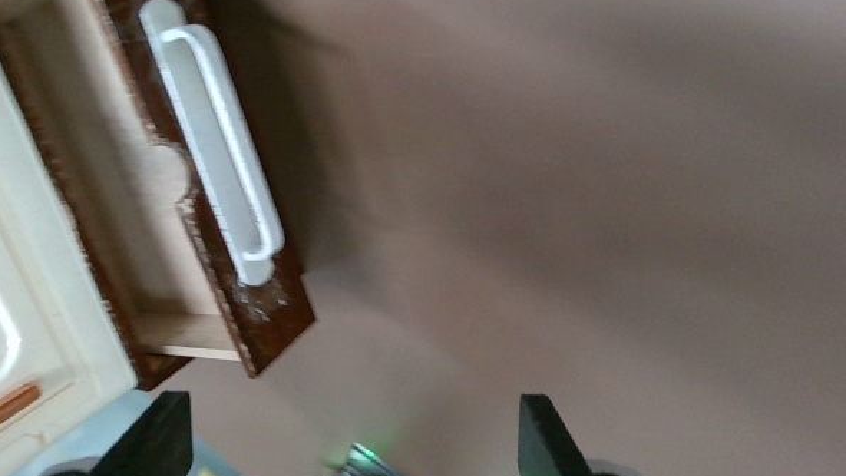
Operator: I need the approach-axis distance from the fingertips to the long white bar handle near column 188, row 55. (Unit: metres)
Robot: It's 0.230 metres.
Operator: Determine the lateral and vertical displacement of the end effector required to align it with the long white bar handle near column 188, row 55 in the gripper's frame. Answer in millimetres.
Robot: Shift 122 millimetres to the left and 110 millimetres up.
